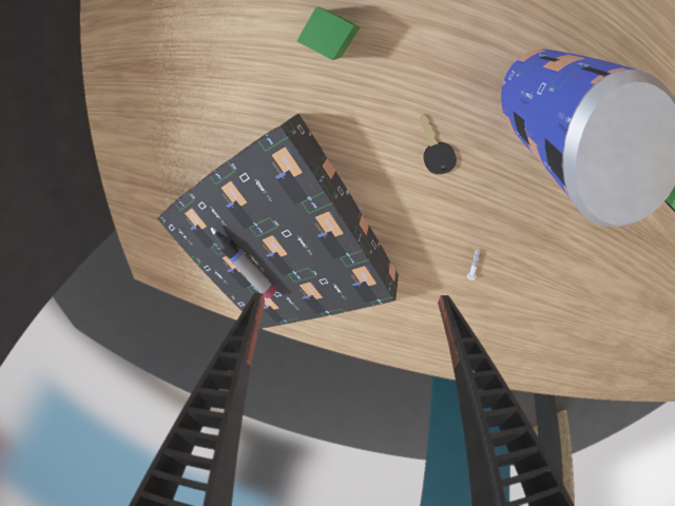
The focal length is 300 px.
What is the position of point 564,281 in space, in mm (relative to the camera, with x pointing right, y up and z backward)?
(234, -30, -251)

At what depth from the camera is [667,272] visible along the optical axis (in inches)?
7.98

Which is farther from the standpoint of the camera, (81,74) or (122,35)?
(81,74)

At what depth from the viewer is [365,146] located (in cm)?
21.9

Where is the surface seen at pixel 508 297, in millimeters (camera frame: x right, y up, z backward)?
(179, -47, -282)

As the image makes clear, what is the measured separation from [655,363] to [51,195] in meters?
1.051

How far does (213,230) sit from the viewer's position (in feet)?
0.815

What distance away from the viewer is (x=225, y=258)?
0.922 feet

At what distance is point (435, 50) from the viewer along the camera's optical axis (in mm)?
162

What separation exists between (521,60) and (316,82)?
0.141 m

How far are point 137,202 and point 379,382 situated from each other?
2.277 meters

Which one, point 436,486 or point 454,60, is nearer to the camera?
point 454,60

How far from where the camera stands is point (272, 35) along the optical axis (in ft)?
0.574

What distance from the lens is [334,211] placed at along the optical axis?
220 millimetres

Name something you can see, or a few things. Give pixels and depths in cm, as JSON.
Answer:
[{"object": "box", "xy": [285, 230], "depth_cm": 24.2}, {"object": "marker", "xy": [245, 265], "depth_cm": 26.2}, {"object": "block", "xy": [327, 34], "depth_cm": 14.9}, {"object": "key", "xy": [437, 151], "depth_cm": 20.5}, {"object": "bolt", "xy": [474, 265], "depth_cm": 25.9}, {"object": "can", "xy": [595, 131], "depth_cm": 7.9}]

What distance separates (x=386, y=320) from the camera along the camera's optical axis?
0.344 meters

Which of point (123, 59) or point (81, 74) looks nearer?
point (123, 59)

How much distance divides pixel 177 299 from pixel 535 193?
242.3cm
